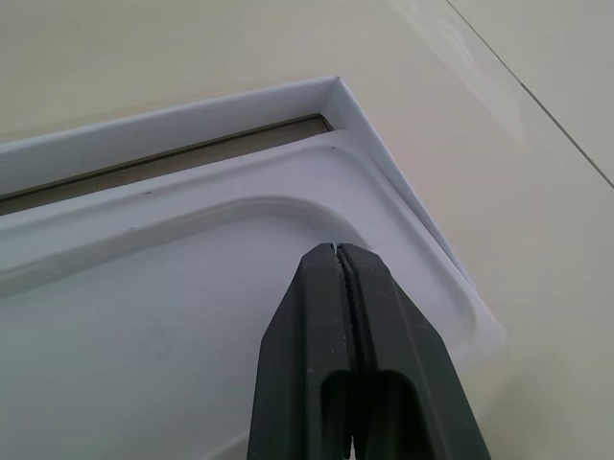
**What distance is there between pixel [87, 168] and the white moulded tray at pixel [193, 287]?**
5.1 centimetres.

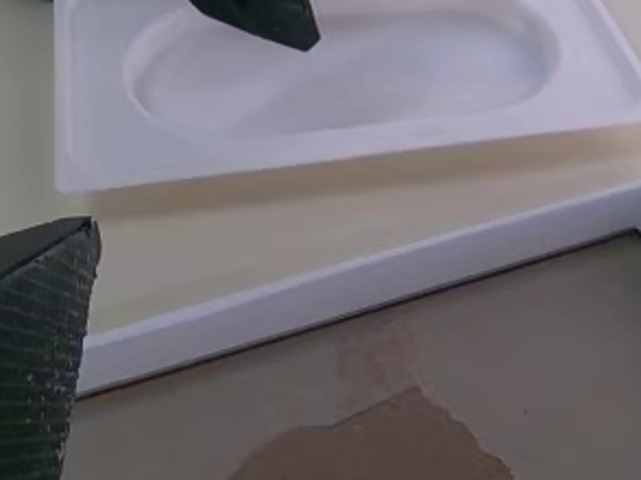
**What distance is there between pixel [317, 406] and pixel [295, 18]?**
11.3 centimetres.

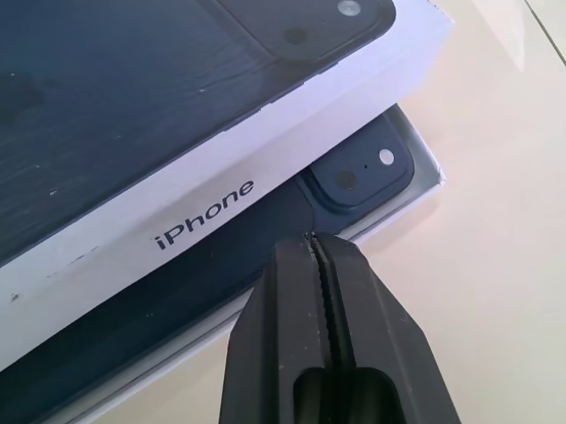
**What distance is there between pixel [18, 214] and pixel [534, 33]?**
26.4 centimetres.

